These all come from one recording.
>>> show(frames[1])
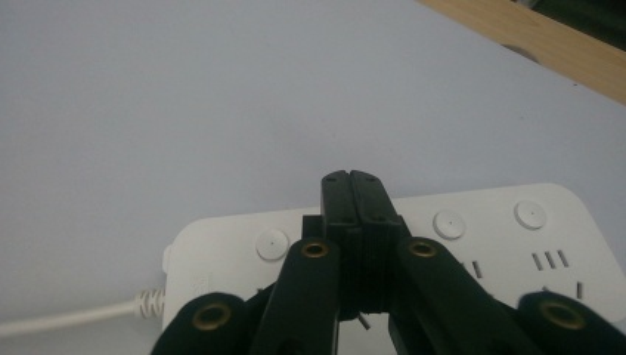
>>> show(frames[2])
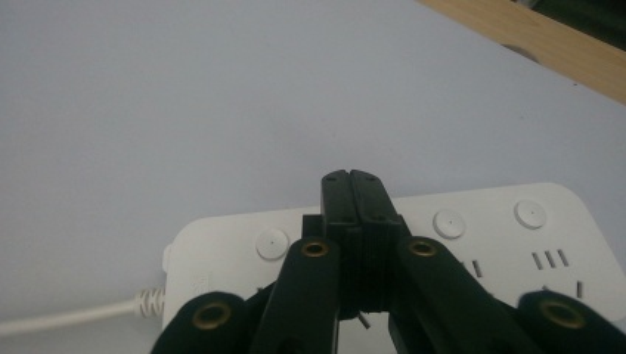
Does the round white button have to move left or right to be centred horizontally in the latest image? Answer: left
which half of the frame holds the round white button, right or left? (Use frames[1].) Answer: right
